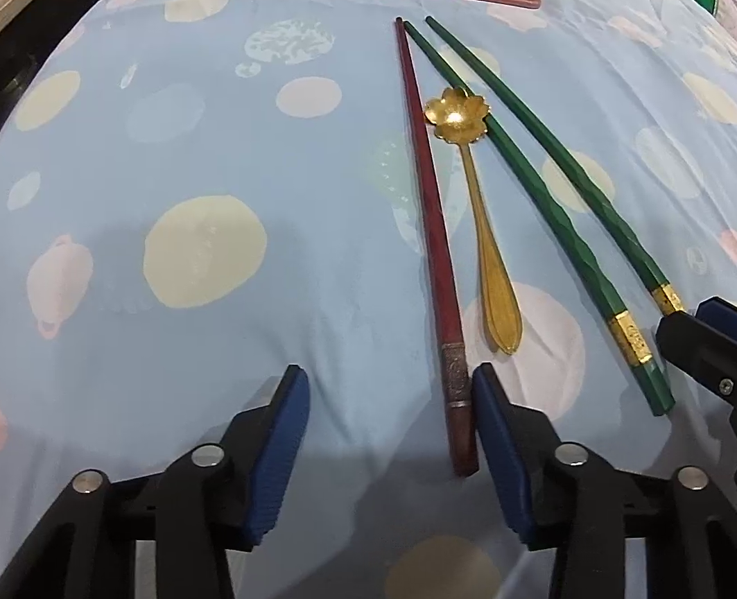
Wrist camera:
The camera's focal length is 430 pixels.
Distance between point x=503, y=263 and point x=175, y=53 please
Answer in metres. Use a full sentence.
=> Taking depth into account, point x=503, y=263 and point x=175, y=53 are 0.210 metres apart.
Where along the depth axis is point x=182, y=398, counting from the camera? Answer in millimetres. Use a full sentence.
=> Relative to the camera, point x=182, y=398 sits at a depth of 121 millimetres.
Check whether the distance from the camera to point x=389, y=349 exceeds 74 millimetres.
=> Yes
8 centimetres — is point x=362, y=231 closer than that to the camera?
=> No
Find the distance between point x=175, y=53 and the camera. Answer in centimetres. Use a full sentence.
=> Point x=175, y=53 sits 19.6 centimetres from the camera.
